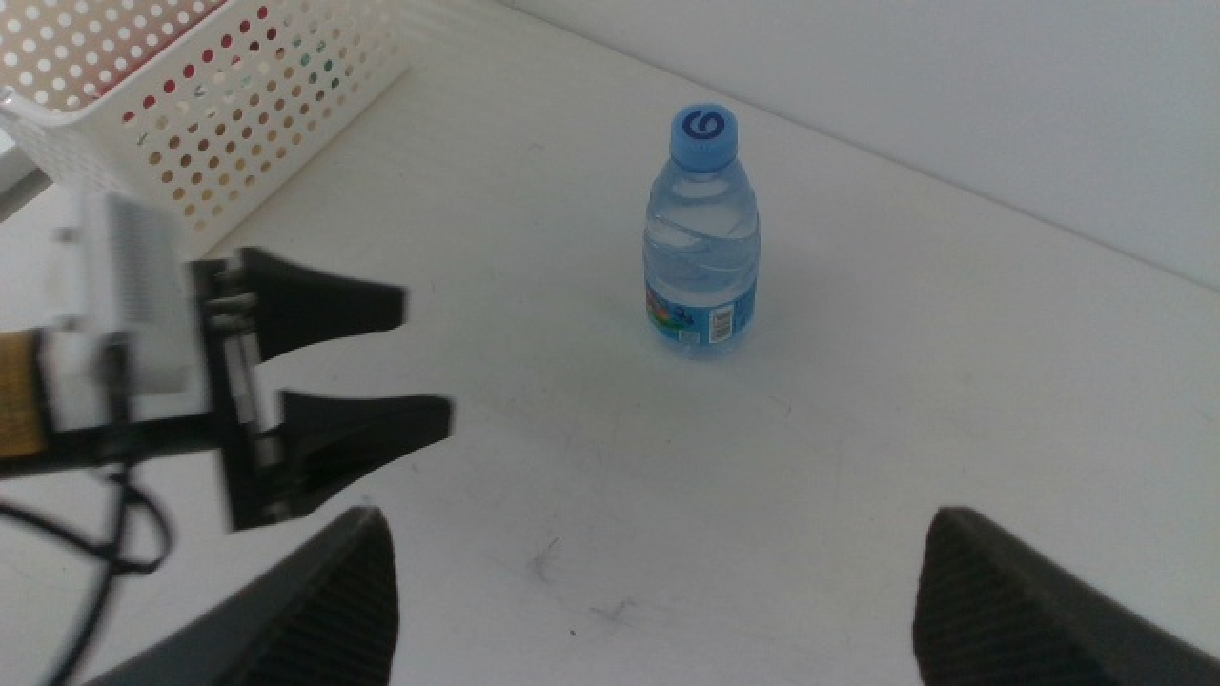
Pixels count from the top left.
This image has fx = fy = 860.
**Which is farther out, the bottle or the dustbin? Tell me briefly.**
It's the dustbin.

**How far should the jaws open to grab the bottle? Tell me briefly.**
roughly 2.3 inches

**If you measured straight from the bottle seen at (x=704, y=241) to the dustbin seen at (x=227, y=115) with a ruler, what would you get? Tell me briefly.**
I'd say 12.6 inches.

